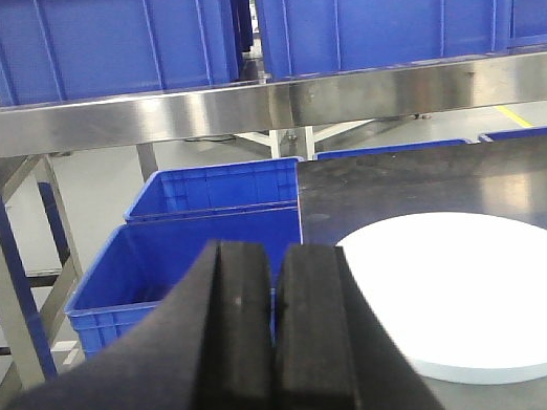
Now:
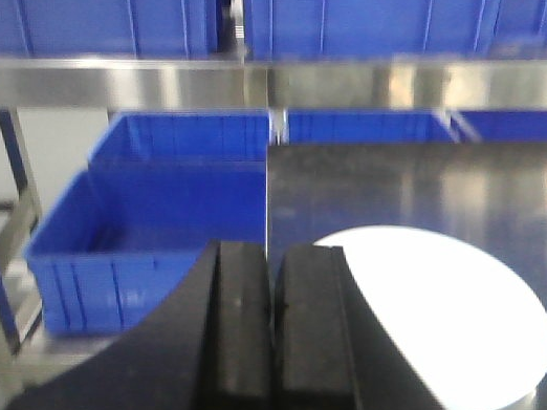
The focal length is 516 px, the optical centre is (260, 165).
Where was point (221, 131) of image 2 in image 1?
[253, 180]
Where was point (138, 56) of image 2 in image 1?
[164, 88]
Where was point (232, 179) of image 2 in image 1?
[267, 221]
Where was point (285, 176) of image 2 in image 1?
[316, 187]
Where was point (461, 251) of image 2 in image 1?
[506, 226]
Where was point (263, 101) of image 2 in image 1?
[288, 120]
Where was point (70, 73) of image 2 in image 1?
[101, 109]
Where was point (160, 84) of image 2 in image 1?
[188, 111]
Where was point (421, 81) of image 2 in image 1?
[444, 79]
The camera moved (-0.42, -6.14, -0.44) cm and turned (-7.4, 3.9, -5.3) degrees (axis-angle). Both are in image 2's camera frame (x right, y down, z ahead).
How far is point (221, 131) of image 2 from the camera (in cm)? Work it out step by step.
In image 1: (253, 180)
Lens distortion: small
With the camera's turn undone = (253, 180) rotated by (7.4, -3.9, 5.3) degrees = (219, 111)
Parallax in y = 111 − 131 = -20 px
Pixels from centre = 111 − 165 = -54 px
Depth = (focal length × move down − pixels from centre × move ahead) / parallax = (516 × (-6.14) − (-54) × (-0.44)) / (-20) = (-3168.24 − 23.76) / (-20) = -3192 / (-20) = 159.6 cm
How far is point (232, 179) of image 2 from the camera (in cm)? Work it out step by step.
In image 1: (267, 221)
Lens distortion: small
With the camera's turn undone = (267, 221) rotated by (7.4, -3.9, 5.3) degrees = (230, 153)
Parallax in y = 153 − 179 = -26 px
Pixels from centre = 153 − 165 = -12 px
Depth = (focal length × move down − pixels from centre × move ahead) / parallax = (516 × (-6.14) − (-12) × (-0.44)) / (-26) = (-3168.24 − 5.28) / (-26) = -3173.52 / (-26) = 122.1 cm
